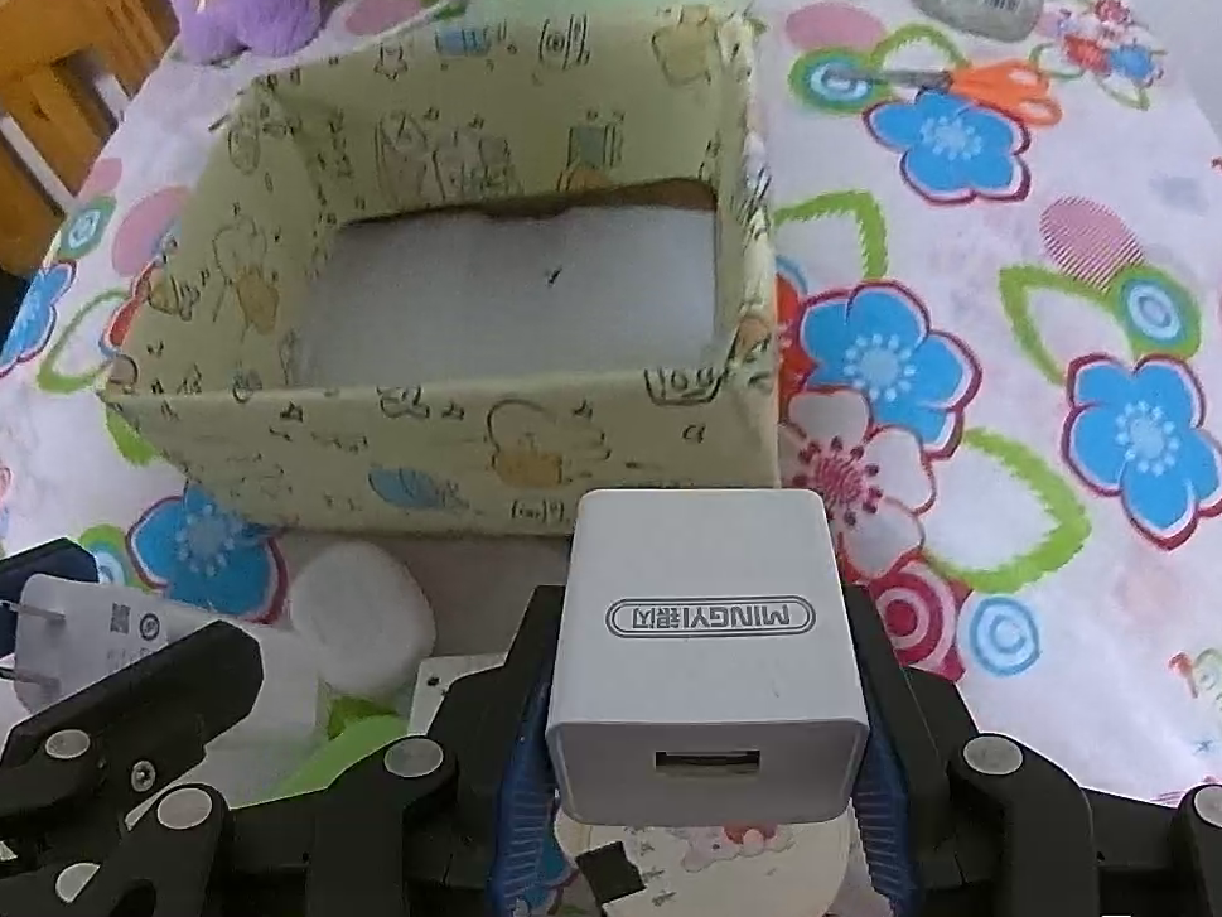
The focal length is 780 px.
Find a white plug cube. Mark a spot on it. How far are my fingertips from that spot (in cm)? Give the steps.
Where the fingertips would meet: pixel (706, 627), depth ~ 12.9 cm
White plug cube: pixel (709, 696), depth ~ 8.8 cm
Ahead = object depth - fingertip depth = 8.8 - 12.9 = -4.1 cm
Right of the fingertips ~ 0.0 cm
Down from the fingertips ~ -0.3 cm
Straight-line distance = sqrt(ahead**2 + right**2 + down**2) = sqrt((-4.1)**2 + 0.0**2 + (-0.3)**2) = 4.1 cm
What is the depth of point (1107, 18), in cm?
41.1
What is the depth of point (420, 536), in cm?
26.1
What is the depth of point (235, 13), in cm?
38.4
